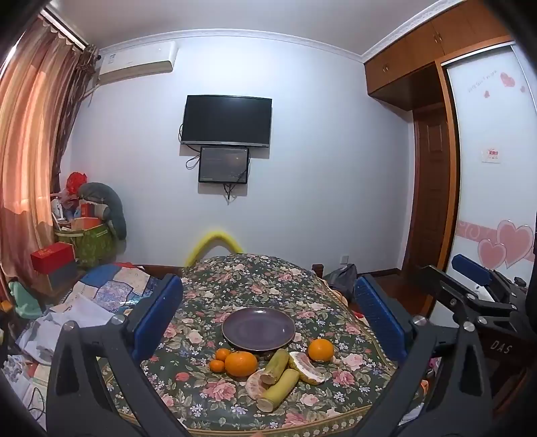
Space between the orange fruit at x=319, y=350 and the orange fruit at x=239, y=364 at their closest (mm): 124mm
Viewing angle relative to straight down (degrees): 82 degrees
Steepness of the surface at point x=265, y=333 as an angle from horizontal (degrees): 5 degrees
